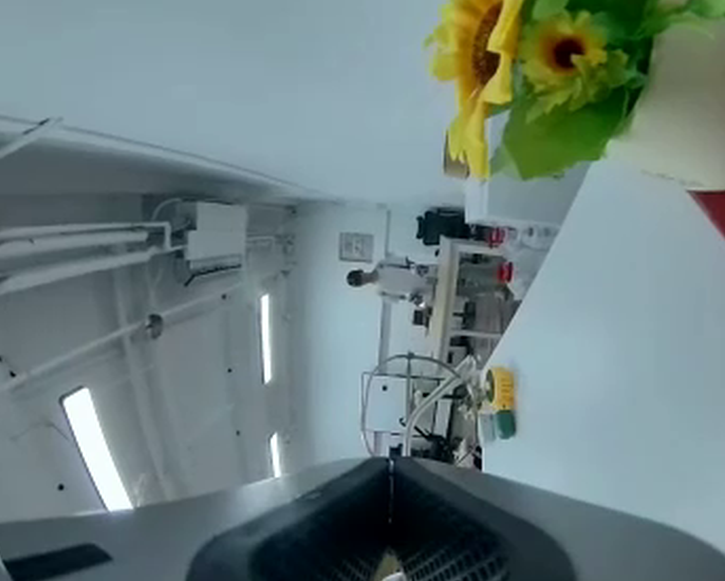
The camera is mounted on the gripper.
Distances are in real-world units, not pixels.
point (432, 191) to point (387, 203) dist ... 1.9 metres
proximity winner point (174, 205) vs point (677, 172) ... point (677, 172)
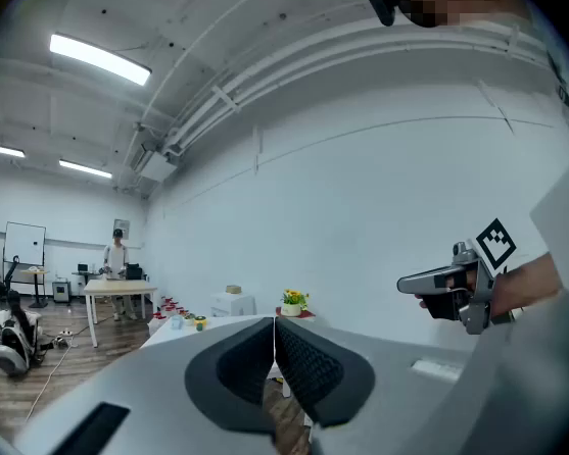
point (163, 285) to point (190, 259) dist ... 1.4 metres
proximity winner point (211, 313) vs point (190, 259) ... point (211, 313)
